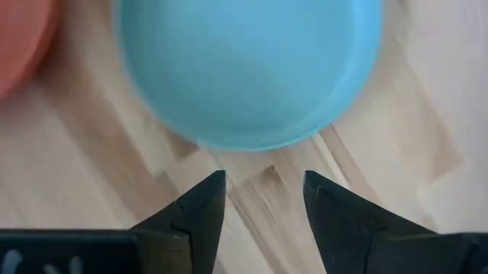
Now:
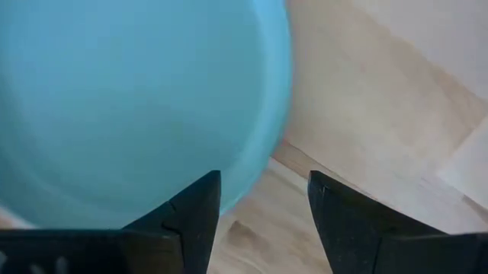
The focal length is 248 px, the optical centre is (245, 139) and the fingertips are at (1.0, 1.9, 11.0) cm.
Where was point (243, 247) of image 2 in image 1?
[268, 187]
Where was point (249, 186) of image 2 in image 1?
[294, 143]
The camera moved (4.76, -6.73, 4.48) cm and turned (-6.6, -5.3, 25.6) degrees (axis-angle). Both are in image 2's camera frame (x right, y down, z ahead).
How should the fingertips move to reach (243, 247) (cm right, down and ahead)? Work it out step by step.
Same point in image 1: (268, 187)
Lens distortion: small
Corrected for the turn = (268, 187) rotated by (6.6, 5.3, -25.6) degrees = (303, 140)
Shift in y = 140 - 247 = -107 px
Pixels from centre = 140 - 139 = 1 px
Depth = (focal length * move down - pixels from centre * move ahead) / shift = (248 * (-6.73) - 1 * 4.48) / (-107) = (-1669.04 - 4.48) / (-107) = -1673.52 / (-107) = 15.6 cm
Right of the camera = (x - centre x) * depth / focal length = (243 - 245) * 15.6 / 248 = -0.1 cm
Down from the camera = (y - centre y) * depth / focal length = (247 - 139) * 15.6 / 248 = 6.8 cm
From the fingertips = (right, down, depth) - fingertips = (-0.1, 6.8, 15.6) - (1.0, 1.9, 11.0) = (-1.1, 4.9, 4.6) cm
If I closed now, would that point be between the fingertips? no
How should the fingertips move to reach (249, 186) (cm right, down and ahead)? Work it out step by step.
Same point in image 1: (294, 143)
Lens distortion: small
Corrected for the turn = (294, 143) rotated by (6.6, 5.3, -25.6) degrees = (309, 88)
Shift in y = 88 - 186 = -98 px
Pixels from centre = 88 - 139 = -51 px
Depth = (focal length * move down - pixels from centre * move ahead) / shift = (248 * (-6.73) - (-51) * 4.48) / (-98) = (-1669.04 - (-228.48)) / (-98) = -1440.56 / (-98) = 14.7 cm
Right of the camera = (x - centre x) * depth / focal length = (249 - 245) * 14.7 / 248 = 0.2 cm
Down from the camera = (y - centre y) * depth / focal length = (186 - 139) * 14.7 / 248 = 2.8 cm
From the fingertips = (right, down, depth) - fingertips = (0.2, 2.8, 14.7) - (1.0, 1.9, 11.0) = (-0.8, 0.9, 3.7) cm
If I closed now, would that point be between the fingertips? no
